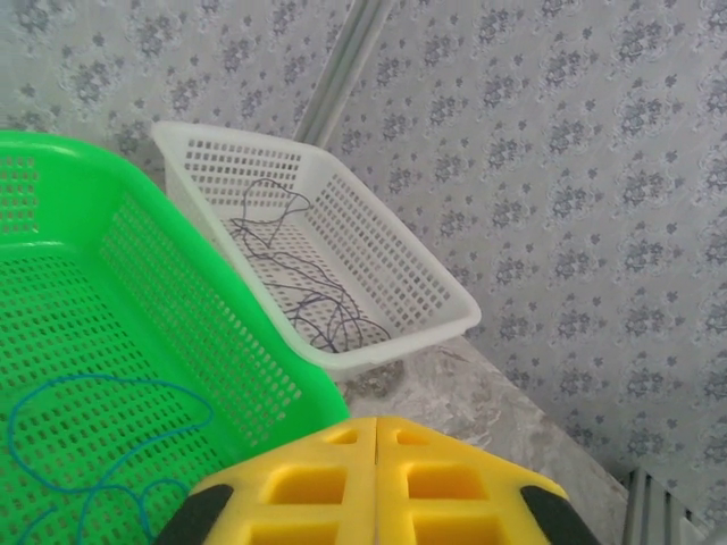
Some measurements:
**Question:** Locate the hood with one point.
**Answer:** I don't see any hood in this image.

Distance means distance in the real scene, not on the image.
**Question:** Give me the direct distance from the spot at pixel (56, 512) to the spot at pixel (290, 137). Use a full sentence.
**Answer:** The real-world distance between the spot at pixel (56, 512) and the spot at pixel (290, 137) is approximately 0.65 metres.

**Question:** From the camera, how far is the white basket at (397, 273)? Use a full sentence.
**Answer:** In this image, the depth of the white basket at (397, 273) is roughly 0.56 metres.

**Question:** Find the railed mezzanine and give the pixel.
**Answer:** I can't find the railed mezzanine in this picture.

